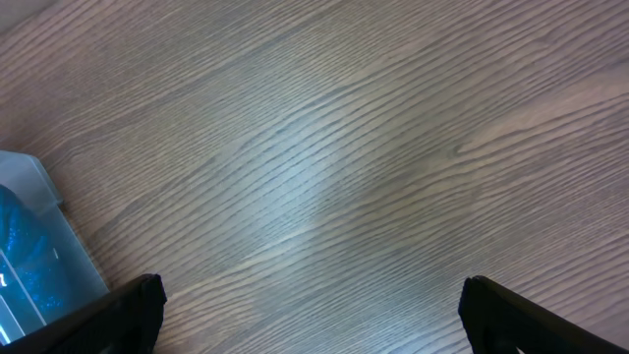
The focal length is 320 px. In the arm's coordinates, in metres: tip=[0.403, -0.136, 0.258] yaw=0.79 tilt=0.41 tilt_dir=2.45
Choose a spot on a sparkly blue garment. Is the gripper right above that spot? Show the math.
Sparkly blue garment: pixel (31, 256)
Going straight down, the gripper lands at: (322, 201)
Gap right in the picture ≈ -0.292 m
Gap up in the picture ≈ -0.052 m
Picture right, in the arm's axes = (cos(yaw), sin(yaw)) = (cos(0.79), sin(0.79)) = (0.704, 0.710)
Picture up, in the arm's axes = (-sin(yaw), cos(yaw)) = (-0.710, 0.704)
Move = gap right × picture right + gap up × picture up = -0.292 × (0.704, 0.710) + (-0.052) × (-0.710, 0.704) = (-0.169, -0.244) m
Target = tip + move = (0.403, -0.136) + (-0.169, -0.244) = (0.234, -0.380) m
Length of the move = √((-0.169)² + (-0.244)²) = 0.297 m
Lined up (within 0.02 m)? 0.297 ≥ 0.02, so no
